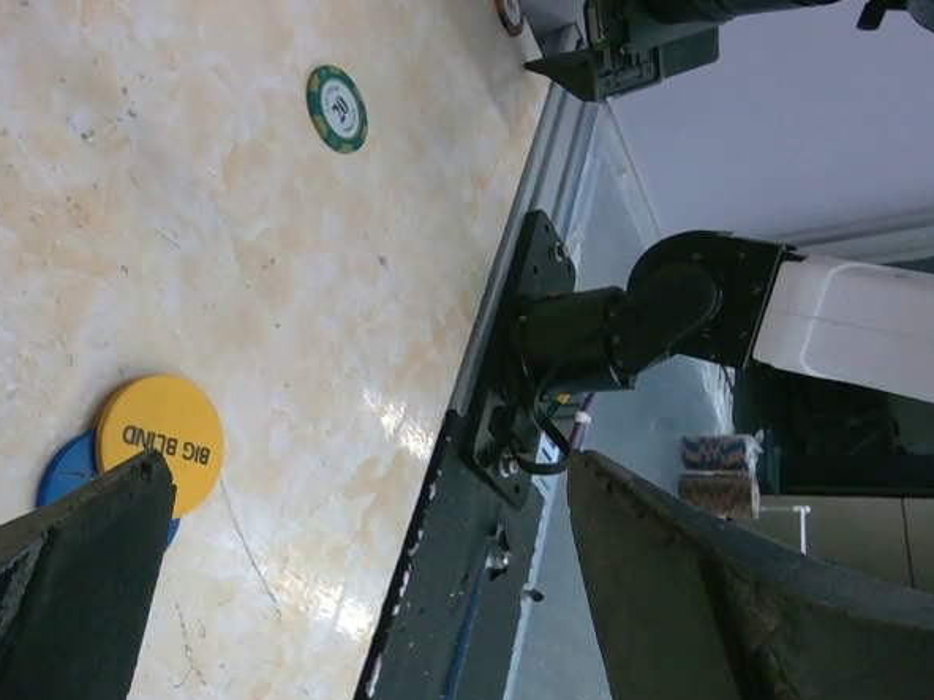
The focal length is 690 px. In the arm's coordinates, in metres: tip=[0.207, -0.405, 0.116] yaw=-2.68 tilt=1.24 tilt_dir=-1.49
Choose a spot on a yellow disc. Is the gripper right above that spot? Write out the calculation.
Yellow disc: at (158, 414)
Going straight down, the gripper lands at: (123, 483)
Error right in the image ≈ 0.006 m
Error up in the image ≈ 0.021 m
Image right, in the arm's axes = (cos(yaw), sin(yaw)) = (cos(-2.68), sin(-2.68)) = (-0.895, -0.445)
Image up, in the arm's axes = (-sin(yaw), cos(yaw)) = (0.445, -0.895)
Move = error right × image right + error up × image up = 0.006 × (-0.895, -0.445) + 0.021 × (0.445, -0.895) = (0.004, -0.021) m
Goal = tip + move = (0.207, -0.405) + (0.004, -0.021) = (0.211, -0.426) m
Distance to move = √(0.004² + (-0.021)²) = 0.021 m
Lined up (within 0.02 m)? 0.021 ≥ 0.02, so no
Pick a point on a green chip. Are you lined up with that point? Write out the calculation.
Green chip: at (335, 103)
Going straight down, the gripper lands at: (123, 483)
Error right in the image ≈ 0.089 m
Error up in the image ≈ 0.177 m
Image right, in the arm's axes = (cos(yaw), sin(yaw)) = (cos(-2.68), sin(-2.68)) = (-0.895, -0.445)
Image up, in the arm's axes = (-sin(yaw), cos(yaw)) = (0.445, -0.895)
Move = error right × image right + error up × image up = 0.089 × (-0.895, -0.445) + 0.177 × (0.445, -0.895) = (-0.001, -0.198) m
Goal = tip + move = (0.207, -0.405) + (-0.001, -0.198) = (0.206, -0.603) m
Distance to move = √((-0.001)² + (-0.198)²) = 0.198 m
Lined up (within 0.02 m)? 0.198 ≥ 0.02, so no
